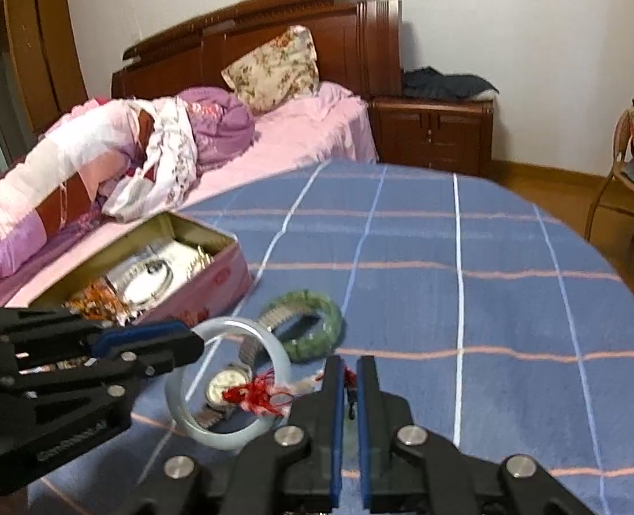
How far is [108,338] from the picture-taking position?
0.156 metres

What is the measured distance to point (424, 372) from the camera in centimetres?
21.5

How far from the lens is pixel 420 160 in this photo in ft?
4.791

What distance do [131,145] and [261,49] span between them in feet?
2.928

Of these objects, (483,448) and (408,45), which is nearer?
(483,448)

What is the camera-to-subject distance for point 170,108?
102.0 centimetres

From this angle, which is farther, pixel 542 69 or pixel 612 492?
pixel 542 69

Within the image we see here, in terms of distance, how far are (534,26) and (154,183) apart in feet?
5.664

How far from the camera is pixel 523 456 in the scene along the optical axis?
59mm

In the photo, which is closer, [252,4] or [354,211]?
[354,211]

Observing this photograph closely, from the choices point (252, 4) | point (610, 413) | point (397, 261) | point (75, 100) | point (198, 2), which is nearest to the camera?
point (610, 413)

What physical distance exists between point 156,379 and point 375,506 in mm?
233

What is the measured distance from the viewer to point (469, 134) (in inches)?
50.96

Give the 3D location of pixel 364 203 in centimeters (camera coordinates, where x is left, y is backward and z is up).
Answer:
(-5.2, -39.5, 6.1)

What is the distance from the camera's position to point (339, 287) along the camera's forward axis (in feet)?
0.976

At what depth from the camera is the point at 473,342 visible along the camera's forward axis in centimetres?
22.1

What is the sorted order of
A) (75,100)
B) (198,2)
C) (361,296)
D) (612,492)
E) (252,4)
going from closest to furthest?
(612,492), (361,296), (252,4), (198,2), (75,100)

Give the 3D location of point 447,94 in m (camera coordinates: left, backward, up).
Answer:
(-0.547, -1.337, 0.709)

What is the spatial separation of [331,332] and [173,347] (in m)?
0.114

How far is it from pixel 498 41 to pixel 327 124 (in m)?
0.989

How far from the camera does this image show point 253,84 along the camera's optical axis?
142.7cm

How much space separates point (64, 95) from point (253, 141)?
2393 mm

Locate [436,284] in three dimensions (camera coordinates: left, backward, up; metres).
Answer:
(-0.096, -0.272, -0.022)
